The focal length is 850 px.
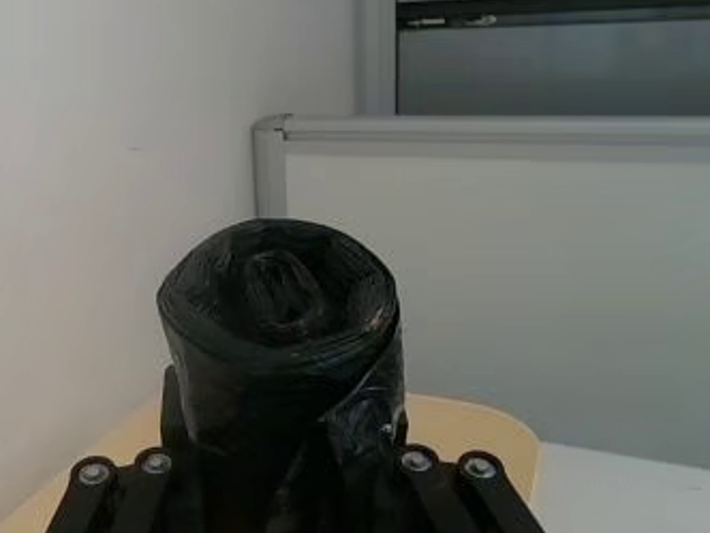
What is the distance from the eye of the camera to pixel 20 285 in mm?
501

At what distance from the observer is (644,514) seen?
0.622 metres

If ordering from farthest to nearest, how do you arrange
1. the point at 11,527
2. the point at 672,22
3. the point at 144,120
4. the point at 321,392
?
the point at 672,22 > the point at 144,120 > the point at 11,527 > the point at 321,392

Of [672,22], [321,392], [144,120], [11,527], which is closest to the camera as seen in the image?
[321,392]

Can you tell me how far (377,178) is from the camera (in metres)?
0.772

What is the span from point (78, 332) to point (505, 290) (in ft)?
1.267

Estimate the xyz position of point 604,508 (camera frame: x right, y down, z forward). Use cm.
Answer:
(18.1, 17.7, 63.0)

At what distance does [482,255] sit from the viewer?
2.521 feet

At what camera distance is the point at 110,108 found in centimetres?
56.9

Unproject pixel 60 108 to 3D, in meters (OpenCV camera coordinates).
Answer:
(-0.185, -0.100, 0.519)

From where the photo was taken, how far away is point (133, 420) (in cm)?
55.4

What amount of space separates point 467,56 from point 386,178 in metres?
0.362

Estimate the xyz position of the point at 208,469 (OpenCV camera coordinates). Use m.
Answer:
(-0.027, 0.037, 0.152)

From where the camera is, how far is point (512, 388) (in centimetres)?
79.9

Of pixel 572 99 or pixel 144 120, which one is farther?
pixel 572 99

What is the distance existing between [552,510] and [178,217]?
0.363m

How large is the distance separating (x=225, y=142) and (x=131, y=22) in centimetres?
17.4

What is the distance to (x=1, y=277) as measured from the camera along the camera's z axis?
0.483 metres

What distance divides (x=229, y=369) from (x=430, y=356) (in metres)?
0.680

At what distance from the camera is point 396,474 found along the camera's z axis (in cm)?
15.6

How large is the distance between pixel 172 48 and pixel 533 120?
301mm

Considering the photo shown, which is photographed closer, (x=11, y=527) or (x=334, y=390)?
(x=334, y=390)

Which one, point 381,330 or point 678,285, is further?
point 678,285
